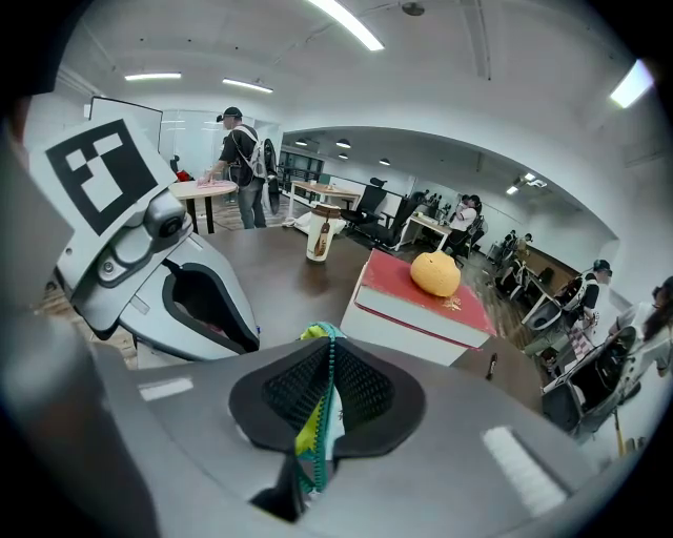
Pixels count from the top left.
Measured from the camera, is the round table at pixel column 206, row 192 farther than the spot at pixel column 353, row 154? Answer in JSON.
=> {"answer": false}
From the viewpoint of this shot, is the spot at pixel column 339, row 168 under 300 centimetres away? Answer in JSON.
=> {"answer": false}
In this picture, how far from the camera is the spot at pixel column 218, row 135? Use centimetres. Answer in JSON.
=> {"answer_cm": 306.3}
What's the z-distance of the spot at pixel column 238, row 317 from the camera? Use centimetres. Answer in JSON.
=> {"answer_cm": 12.0}
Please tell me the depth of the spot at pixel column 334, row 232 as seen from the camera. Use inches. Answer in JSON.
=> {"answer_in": 30.2}
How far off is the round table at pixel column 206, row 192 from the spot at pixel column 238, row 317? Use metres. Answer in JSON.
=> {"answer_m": 1.548}
